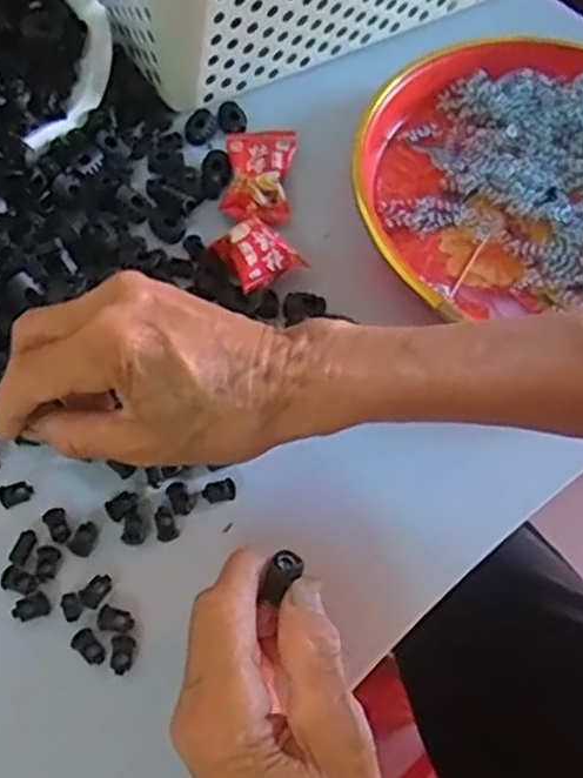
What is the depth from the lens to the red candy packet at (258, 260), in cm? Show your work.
Opposite edges: (234, 225), (277, 280)
Real span across the view ≈ 3.7 cm
Apparent span = √((277 - 234)² + (280 - 225)²) = 70 px
Focal length ≈ 780 px
Distance from the camera = focal length × real span / apparent span = 780 × 3.7 / 70 = 41.2 cm
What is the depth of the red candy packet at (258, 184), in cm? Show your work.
Opposite edges: (272, 130), (272, 226)
Real span across the view ≈ 5.4 cm
Apparent span = 226 - 130 = 96 px
Distance from the camera = focal length × real span / apparent span = 780 × 5.4 / 96 = 43.9 cm
